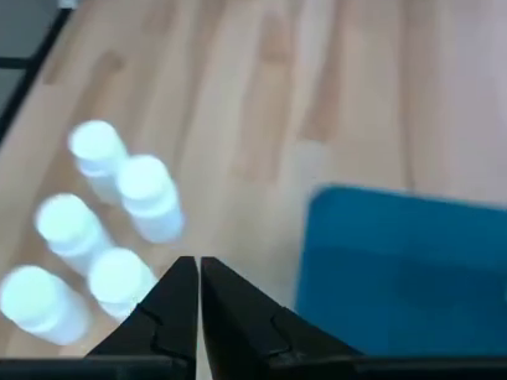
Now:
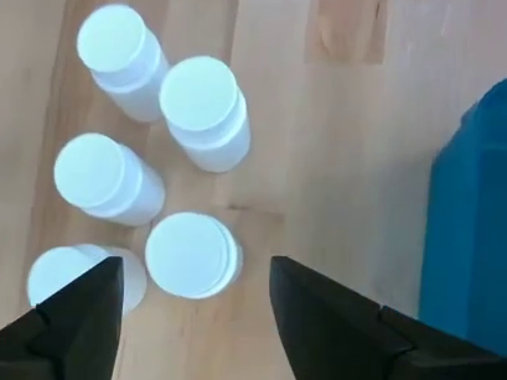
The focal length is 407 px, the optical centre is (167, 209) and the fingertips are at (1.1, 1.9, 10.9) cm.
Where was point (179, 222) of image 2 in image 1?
[117, 255]
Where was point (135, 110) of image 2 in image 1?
[102, 191]
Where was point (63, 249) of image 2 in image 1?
[34, 269]
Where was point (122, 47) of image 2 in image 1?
[99, 145]
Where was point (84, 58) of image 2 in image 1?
[72, 149]
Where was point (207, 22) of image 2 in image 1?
[163, 146]
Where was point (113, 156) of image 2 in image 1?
[80, 209]
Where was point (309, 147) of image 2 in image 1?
[224, 234]
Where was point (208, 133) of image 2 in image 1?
[147, 202]
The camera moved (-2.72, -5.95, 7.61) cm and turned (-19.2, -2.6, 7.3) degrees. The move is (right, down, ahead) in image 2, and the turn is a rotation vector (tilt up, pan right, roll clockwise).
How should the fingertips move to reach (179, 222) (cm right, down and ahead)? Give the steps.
Match in image 1: (117, 255)
Lens distortion: small
Corrected for the turn = (117, 255) rotated by (19.2, 2.6, -7.3) degrees = (133, 122)
Shift in y = 122 - 222 = -100 px
Pixels from centre = 122 - 209 = -87 px
Depth = (focal length · move down - pixels from centre · move ahead) / shift = (407 · (-5.95) - (-87) · 7.61) / (-100) = (-2421.65 - (-662.07)) / (-100) = -1759.58 / (-100) = 17.6 cm
Right of the camera = (x - centre x) · depth / focal length = (179 - 167) · 17.6 / 407 = 0.5 cm
Down from the camera = (y - centre y) · depth / focal length = (222 - 209) · 17.6 / 407 = 0.6 cm
From the fingertips = (right, down, depth) - fingertips = (0.5, 0.6, 17.6) - (1.1, 1.9, 10.9) = (-0.6, -1.3, 6.7) cm
Between the fingers? no
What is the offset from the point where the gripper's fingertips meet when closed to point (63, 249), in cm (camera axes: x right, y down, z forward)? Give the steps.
Match in image 1: (34, 269)
Lens distortion: small
Corrected for the turn = (34, 269) rotated by (19.2, 2.6, -7.3) degrees = (54, 147)
Shift in y = 147 - 249 = -102 px
Pixels from centre = 147 - 209 = -62 px
Depth = (focal length · move down - pixels from centre · move ahead) / shift = (407 · (-5.95) - (-62) · 7.61) / (-102) = (-2421.65 - (-471.82)) / (-102) = -1949.83 / (-102) = 19.1 cm
Right of the camera = (x - centre x) · depth / focal length = (63 - 167) · 19.1 / 407 = -4.9 cm
Down from the camera = (y - centre y) · depth / focal length = (249 - 209) · 19.1 / 407 = 1.9 cm
From the fingertips = (right, down, depth) - fingertips = (-4.9, 1.9, 19.1) - (1.1, 1.9, 10.9) = (-6.0, 0.0, 8.2) cm
Between the fingers? no
